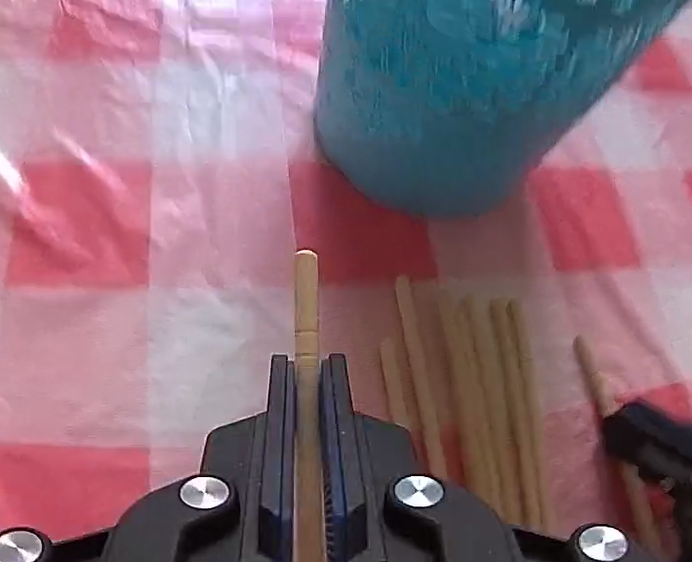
From where the picture was taken, the table seen at (106, 221) is about 216 millimeters away.
In this photo, of the blue cut-out basket seen at (497, 7) and the spot at pixel (578, 450), the more distant one is the spot at pixel (578, 450).
The vector from the blue cut-out basket seen at (497, 7) to the table seen at (106, 221) has a length of 159 millimeters.
The actual distance between the spot at pixel (164, 72) and the spot at pixel (202, 380) is close to 143 millimeters.
The estimated depth of the spot at pixel (563, 171) from the camera is 277 millimeters.
